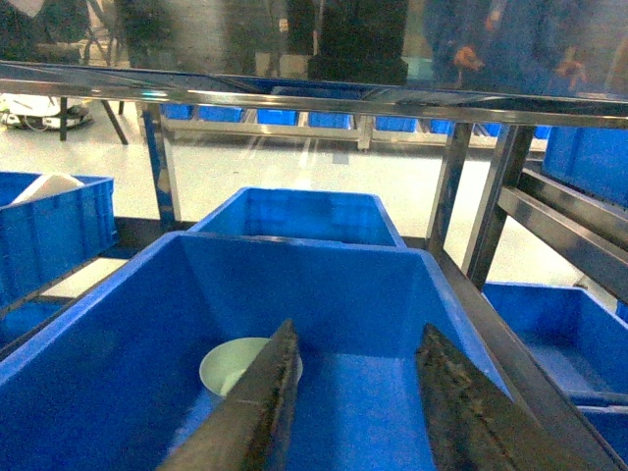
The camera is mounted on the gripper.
Check the photo: how much farther is the spot at pixel [5, 421] than the spot at pixel [445, 450]? 17.4 cm
What's the depth to the spot at pixel [441, 391]? 8.1 cm
So how far away from us is the spot at pixel [86, 379] in this picture? 33.6 cm
